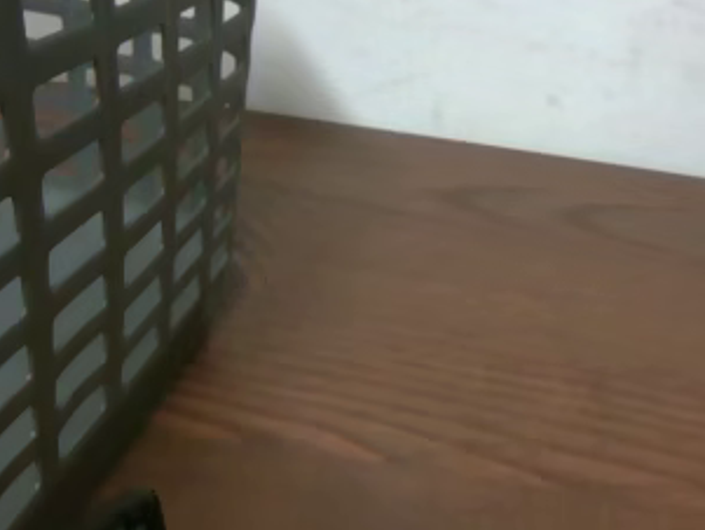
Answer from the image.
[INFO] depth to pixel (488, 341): 39.3cm
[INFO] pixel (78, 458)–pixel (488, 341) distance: 20.2cm
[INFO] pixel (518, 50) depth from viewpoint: 56.7cm
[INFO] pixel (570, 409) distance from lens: 35.1cm
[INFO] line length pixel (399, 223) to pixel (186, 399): 19.5cm
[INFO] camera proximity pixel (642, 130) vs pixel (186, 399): pixel (186, 399)
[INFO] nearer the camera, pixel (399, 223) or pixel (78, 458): pixel (78, 458)
